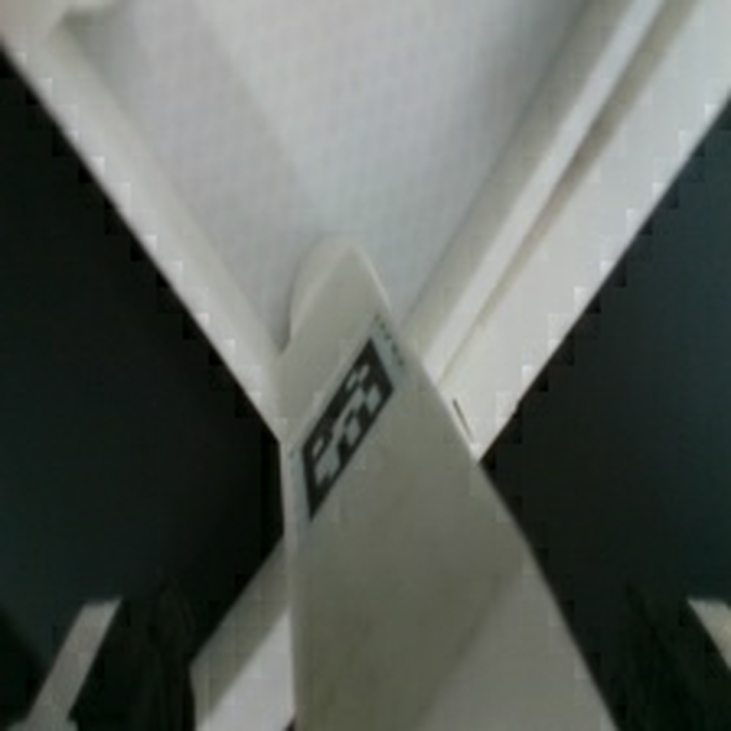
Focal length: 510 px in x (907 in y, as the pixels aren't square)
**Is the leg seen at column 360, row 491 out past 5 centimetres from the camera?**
yes

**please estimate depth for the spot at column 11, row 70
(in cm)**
15.7 centimetres

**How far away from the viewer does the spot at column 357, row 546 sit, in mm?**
81 millimetres

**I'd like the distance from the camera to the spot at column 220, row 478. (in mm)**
193 millimetres

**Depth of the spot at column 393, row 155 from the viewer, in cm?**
18.1 centimetres

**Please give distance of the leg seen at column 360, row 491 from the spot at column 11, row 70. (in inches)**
5.6 inches

